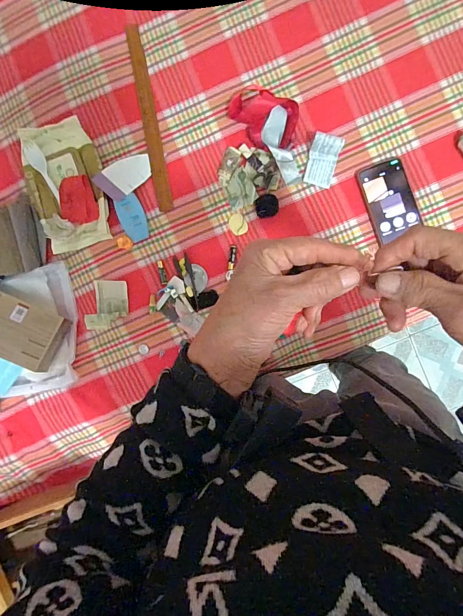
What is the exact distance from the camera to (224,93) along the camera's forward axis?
608 millimetres

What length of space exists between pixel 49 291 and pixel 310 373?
90.8cm

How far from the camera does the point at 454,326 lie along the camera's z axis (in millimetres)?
232

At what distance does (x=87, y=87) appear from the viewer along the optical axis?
0.621 metres

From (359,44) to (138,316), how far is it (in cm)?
61.1

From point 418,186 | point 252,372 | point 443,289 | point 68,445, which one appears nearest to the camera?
point 443,289

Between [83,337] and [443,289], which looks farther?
[83,337]

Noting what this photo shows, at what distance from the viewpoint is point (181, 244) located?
618 mm

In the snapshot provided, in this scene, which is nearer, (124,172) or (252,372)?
(252,372)

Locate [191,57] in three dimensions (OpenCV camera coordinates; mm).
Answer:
(-71, -447, 612)

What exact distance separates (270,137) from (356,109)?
0.166m

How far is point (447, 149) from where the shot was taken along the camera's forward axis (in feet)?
1.926

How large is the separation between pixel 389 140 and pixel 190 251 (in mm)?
395

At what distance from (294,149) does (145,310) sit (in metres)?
0.386

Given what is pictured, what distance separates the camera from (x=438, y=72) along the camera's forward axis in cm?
58.5

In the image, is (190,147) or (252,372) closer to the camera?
(252,372)

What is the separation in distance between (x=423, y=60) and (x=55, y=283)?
74.8cm

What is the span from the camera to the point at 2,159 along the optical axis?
0.650 metres

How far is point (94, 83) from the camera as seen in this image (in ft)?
2.039

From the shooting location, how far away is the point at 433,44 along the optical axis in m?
0.585

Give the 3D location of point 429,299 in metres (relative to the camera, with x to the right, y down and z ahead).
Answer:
(0.138, -0.006, 0.239)

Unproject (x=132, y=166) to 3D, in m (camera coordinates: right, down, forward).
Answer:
(-0.176, -0.254, 0.615)

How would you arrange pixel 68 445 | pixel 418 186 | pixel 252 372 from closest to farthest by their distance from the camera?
pixel 252 372 < pixel 418 186 < pixel 68 445
